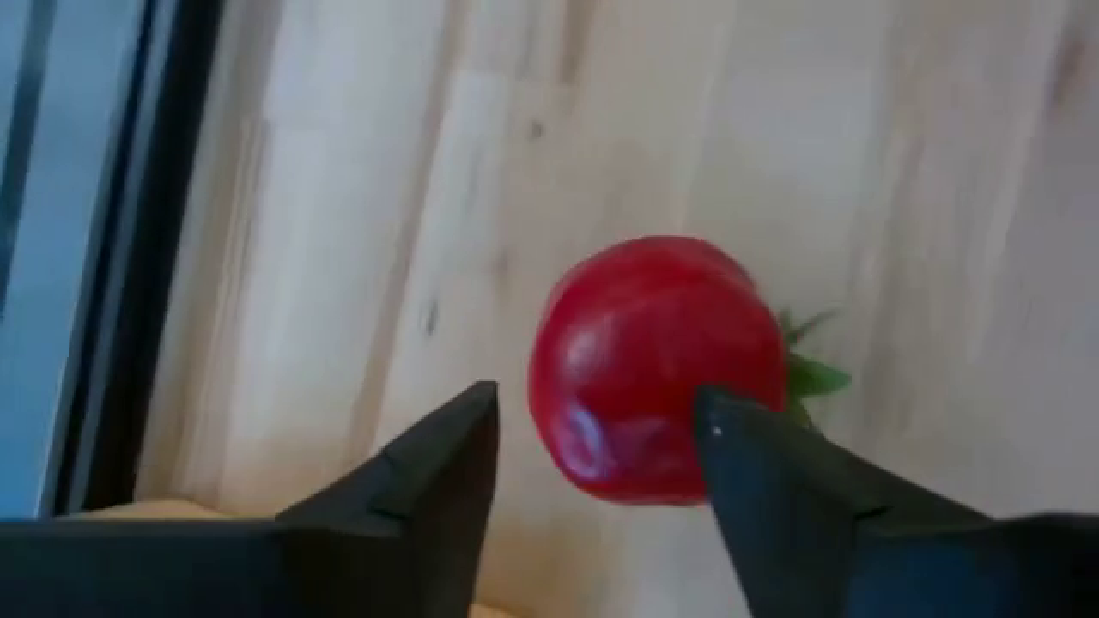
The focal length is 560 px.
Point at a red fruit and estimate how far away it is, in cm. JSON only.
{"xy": [658, 327], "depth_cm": 11.4}
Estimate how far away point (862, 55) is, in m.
0.17
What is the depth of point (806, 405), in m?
0.17
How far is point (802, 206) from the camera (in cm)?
16.8
